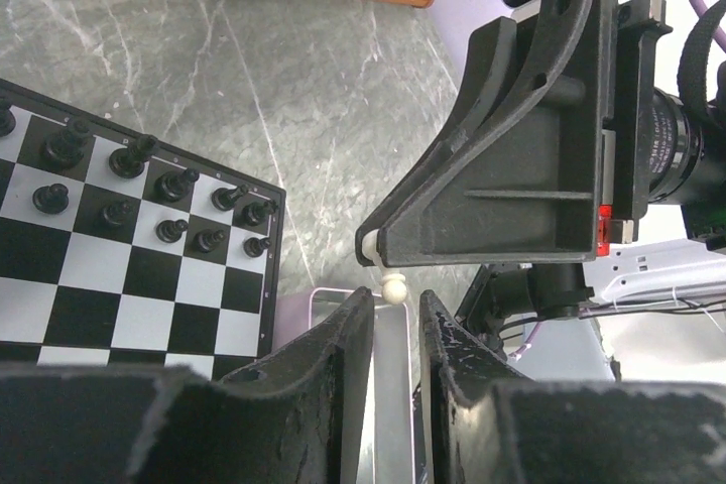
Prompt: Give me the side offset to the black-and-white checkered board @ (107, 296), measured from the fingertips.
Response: Left: 17.6 centimeters.

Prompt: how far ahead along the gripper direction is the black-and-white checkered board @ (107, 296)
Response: 5.5 centimeters.

